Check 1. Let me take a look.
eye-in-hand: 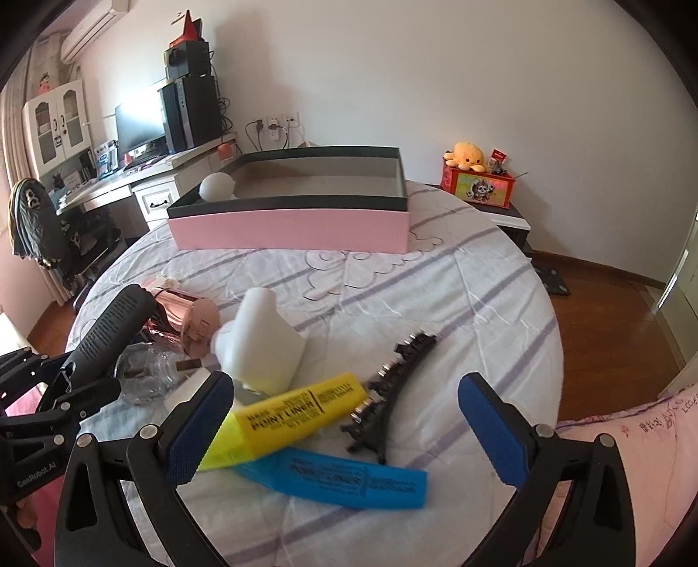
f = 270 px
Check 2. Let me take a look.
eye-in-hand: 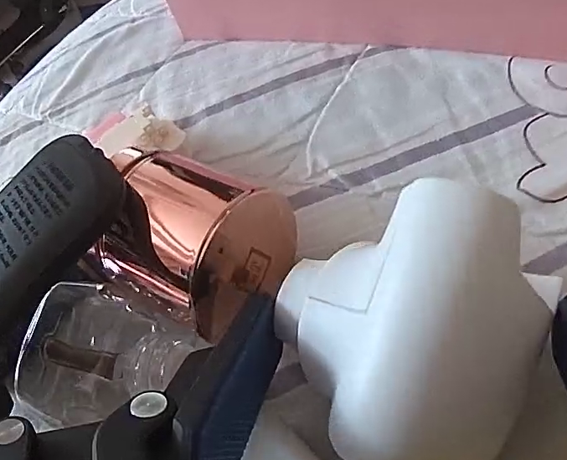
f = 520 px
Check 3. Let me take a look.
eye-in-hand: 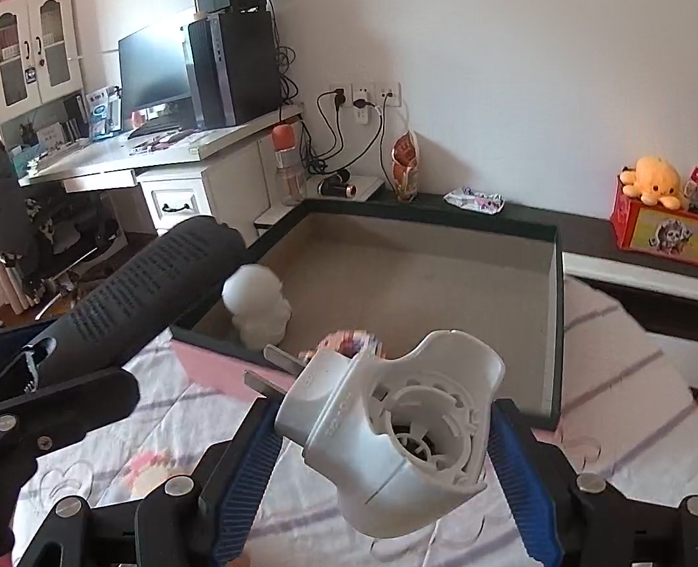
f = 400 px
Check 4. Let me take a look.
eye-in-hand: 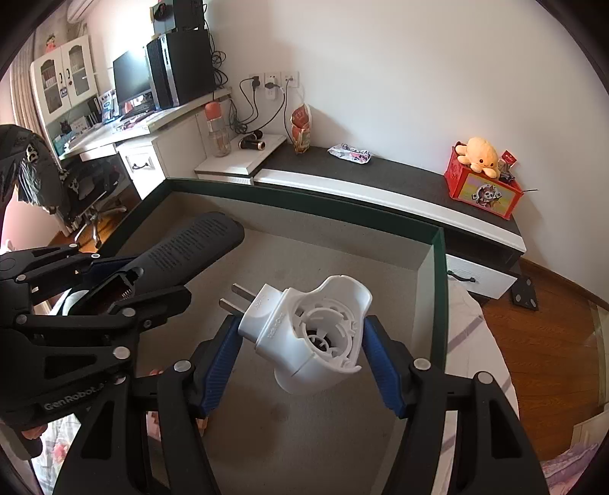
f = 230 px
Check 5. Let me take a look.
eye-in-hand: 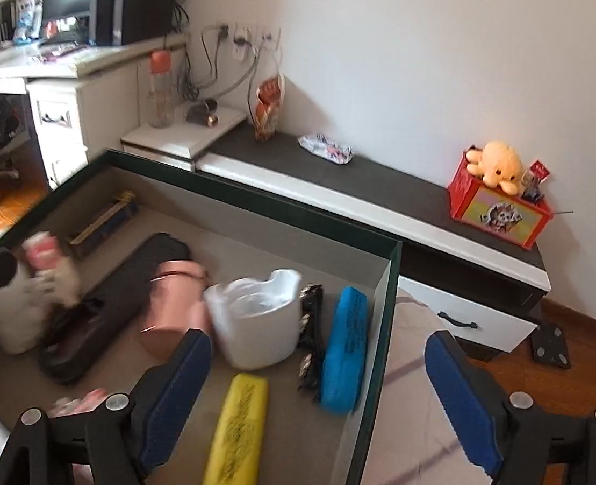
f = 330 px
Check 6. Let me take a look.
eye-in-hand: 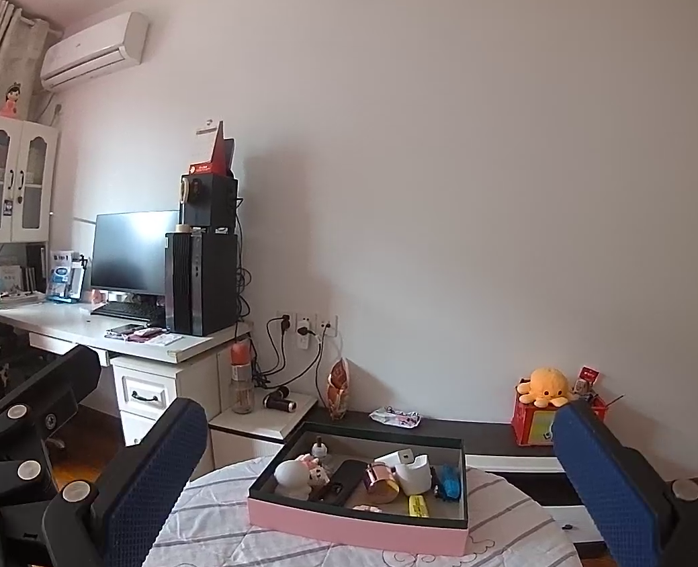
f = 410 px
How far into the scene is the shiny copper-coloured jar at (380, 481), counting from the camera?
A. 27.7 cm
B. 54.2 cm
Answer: B. 54.2 cm
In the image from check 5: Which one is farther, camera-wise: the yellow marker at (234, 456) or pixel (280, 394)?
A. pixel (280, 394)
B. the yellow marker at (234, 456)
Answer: A. pixel (280, 394)
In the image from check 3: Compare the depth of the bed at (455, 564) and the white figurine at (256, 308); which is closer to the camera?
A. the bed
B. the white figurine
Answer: A. the bed
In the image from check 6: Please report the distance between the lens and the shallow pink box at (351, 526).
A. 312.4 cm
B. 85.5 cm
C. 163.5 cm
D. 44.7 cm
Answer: D. 44.7 cm
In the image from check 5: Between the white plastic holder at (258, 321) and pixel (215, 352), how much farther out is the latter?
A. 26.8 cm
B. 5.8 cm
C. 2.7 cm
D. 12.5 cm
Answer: C. 2.7 cm
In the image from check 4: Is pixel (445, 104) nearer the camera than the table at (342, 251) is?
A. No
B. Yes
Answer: A. No
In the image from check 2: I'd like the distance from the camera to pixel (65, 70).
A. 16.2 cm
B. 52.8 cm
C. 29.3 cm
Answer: C. 29.3 cm
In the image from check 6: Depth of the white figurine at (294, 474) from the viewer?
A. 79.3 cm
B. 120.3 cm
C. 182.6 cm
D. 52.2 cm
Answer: D. 52.2 cm
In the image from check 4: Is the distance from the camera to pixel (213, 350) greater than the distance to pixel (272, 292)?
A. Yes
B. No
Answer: B. No
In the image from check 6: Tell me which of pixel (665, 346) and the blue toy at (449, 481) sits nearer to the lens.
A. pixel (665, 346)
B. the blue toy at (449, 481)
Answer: B. the blue toy at (449, 481)
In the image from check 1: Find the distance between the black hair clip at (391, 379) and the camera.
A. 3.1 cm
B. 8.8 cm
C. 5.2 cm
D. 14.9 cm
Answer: D. 14.9 cm
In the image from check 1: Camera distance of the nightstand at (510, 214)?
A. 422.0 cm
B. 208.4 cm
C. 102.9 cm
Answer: C. 102.9 cm
